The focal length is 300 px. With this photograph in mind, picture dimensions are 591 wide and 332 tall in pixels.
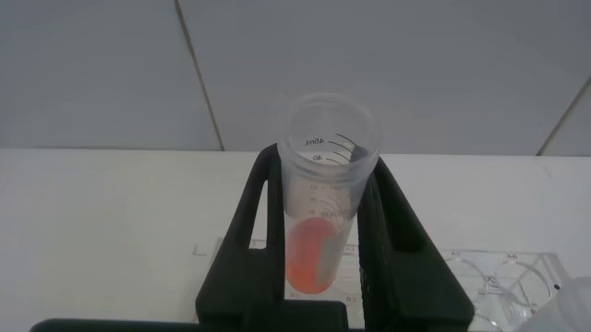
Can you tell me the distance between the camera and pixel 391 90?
326 millimetres

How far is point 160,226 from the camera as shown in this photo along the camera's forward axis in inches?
13.44

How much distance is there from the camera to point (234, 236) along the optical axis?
82mm

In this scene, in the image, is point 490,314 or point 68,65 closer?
point 490,314

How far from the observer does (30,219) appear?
0.36 m

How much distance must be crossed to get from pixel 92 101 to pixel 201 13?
20.3cm

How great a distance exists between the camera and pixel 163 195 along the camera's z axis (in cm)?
37.5

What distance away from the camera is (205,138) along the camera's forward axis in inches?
15.99

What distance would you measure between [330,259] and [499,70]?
11.40 inches

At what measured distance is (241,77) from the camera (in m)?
0.34

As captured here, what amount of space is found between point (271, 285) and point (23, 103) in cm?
49.7

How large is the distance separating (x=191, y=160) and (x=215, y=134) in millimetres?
53

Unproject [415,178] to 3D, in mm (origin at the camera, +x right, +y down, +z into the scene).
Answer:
(146, 11, 360)

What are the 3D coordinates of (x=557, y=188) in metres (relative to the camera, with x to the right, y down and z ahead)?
(0.295, 0.021, 0.331)

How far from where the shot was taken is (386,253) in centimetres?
7.7

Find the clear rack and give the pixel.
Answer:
(503,276)

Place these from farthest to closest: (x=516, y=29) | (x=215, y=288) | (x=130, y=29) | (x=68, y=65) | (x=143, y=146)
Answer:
(x=143, y=146), (x=68, y=65), (x=130, y=29), (x=516, y=29), (x=215, y=288)

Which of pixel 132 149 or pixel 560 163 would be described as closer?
pixel 560 163
